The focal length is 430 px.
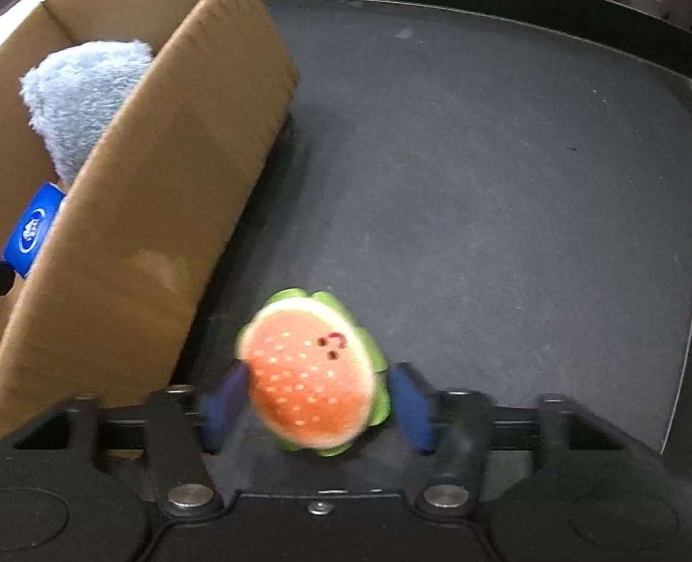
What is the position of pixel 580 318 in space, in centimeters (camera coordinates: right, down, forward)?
(9.5, 1.5, 15.7)

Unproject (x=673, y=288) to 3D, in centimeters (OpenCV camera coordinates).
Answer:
(14.5, 0.5, 15.1)

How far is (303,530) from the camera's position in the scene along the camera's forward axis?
51mm

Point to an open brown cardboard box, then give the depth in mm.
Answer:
(169,207), 138 mm

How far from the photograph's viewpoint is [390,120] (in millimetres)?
205

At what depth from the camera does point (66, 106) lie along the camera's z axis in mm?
149

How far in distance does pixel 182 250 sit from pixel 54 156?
9.2 centimetres

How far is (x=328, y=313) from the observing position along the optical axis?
0.430 ft

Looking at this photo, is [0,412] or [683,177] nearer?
[0,412]

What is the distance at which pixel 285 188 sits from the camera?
0.20m

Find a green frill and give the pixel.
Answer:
(381, 405)

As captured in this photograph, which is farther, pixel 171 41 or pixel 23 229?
pixel 23 229

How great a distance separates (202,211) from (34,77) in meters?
0.12

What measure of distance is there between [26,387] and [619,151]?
257mm

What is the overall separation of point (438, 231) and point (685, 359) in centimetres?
12.5

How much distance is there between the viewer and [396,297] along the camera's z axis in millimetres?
174

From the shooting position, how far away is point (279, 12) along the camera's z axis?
25.7 cm

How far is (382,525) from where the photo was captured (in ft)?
0.17

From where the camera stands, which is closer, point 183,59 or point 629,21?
point 183,59
